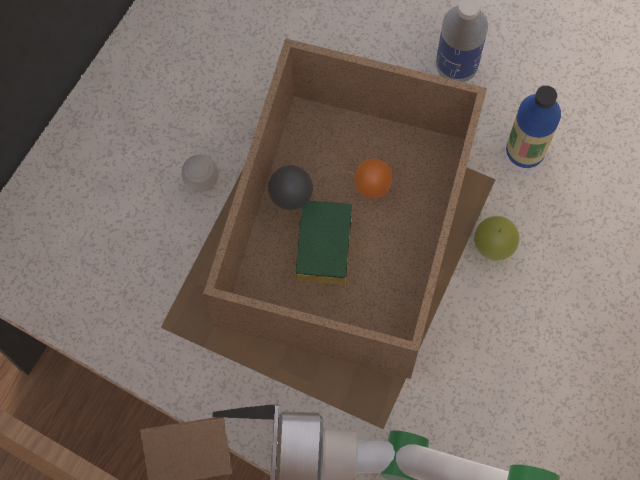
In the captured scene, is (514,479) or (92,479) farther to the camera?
(514,479)

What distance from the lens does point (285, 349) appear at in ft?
6.081

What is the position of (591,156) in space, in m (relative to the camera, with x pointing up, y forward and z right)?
(0.129, 1.950, 0.420)

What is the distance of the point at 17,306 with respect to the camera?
188.1 centimetres

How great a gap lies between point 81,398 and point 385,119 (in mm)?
913

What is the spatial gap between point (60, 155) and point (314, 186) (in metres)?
0.399

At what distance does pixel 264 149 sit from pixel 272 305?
256 mm

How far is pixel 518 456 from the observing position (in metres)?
1.803

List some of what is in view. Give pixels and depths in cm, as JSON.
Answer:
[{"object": "ball", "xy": [290, 187], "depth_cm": 182.9}]

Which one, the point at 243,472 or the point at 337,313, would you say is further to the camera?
the point at 243,472

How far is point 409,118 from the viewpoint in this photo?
1.940m

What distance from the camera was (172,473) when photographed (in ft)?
5.516

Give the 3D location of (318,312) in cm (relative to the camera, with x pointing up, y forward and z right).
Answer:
(-10.7, 186.8, -0.2)

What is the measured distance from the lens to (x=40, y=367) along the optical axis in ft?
8.187

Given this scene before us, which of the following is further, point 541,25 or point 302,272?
point 541,25

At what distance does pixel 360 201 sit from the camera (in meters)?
1.923

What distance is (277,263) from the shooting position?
6.210 ft

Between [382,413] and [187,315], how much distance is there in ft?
1.059
